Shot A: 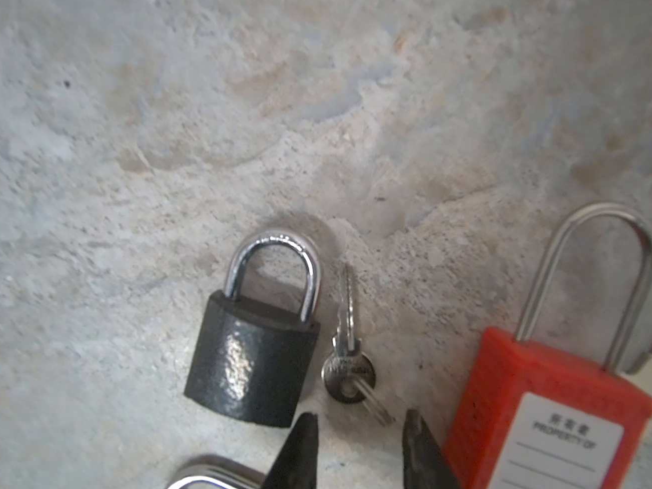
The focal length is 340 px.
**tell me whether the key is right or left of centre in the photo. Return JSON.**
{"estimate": "right"}

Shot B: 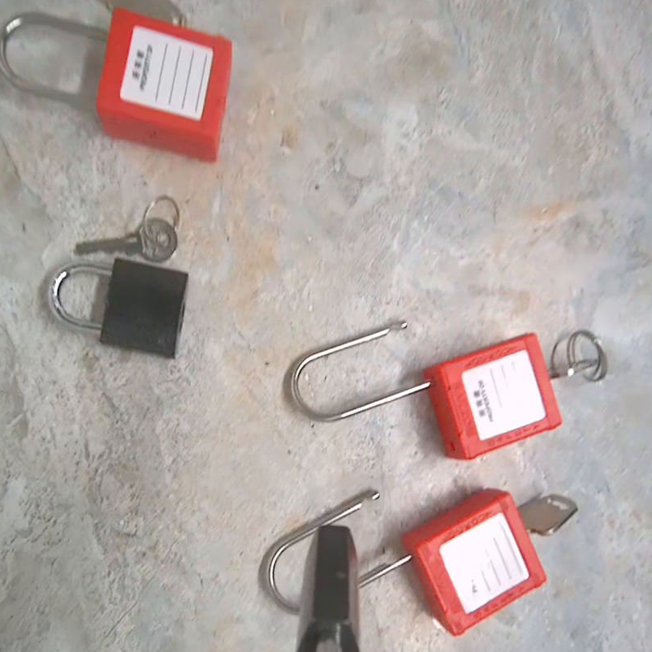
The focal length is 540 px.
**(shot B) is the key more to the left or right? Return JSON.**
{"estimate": "left"}

